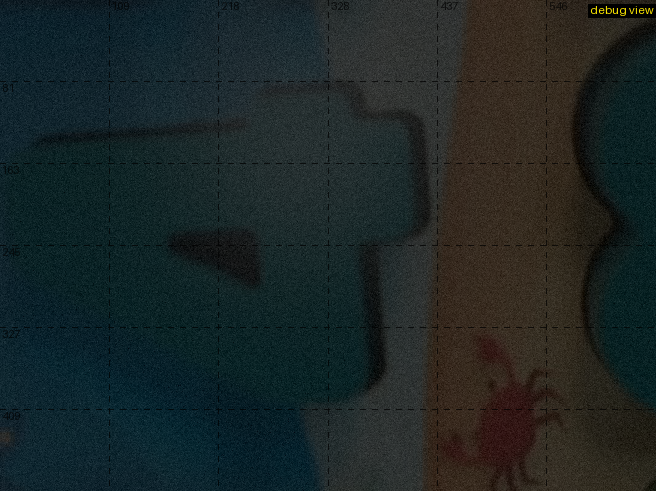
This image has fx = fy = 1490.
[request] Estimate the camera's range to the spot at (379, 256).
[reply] 14.1 centimeters
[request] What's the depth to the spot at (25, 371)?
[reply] 14.6 centimeters
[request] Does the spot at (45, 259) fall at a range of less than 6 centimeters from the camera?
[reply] No
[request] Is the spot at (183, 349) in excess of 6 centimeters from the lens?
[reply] Yes
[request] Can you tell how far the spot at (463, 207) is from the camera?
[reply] 14.0 centimeters
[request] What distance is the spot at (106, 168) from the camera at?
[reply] 13.5 centimeters
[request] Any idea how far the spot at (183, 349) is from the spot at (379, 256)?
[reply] 2.0 centimeters
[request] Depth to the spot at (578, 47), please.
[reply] 13.8 centimeters
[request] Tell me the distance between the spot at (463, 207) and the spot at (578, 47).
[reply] 1.8 centimeters
